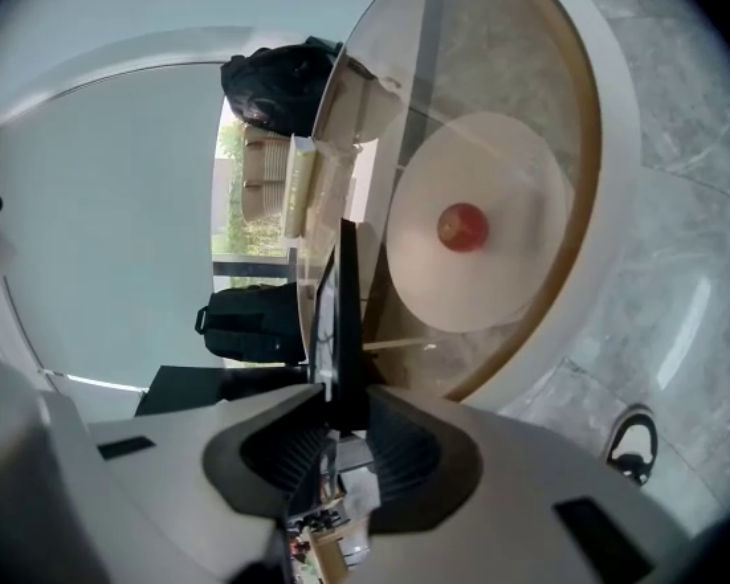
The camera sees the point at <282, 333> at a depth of six hundred eighty-two millimetres.
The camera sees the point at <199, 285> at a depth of six hundred eighty-three millimetres.
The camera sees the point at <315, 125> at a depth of three hundred sixty-nine millimetres.
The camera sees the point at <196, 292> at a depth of six hundred eighty-seven millimetres.
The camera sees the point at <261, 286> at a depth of six hundred sixteen millimetres.
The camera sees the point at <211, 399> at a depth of five hundred sixty-nine millimetres.
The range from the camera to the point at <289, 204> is three hundred ninety-two millimetres.
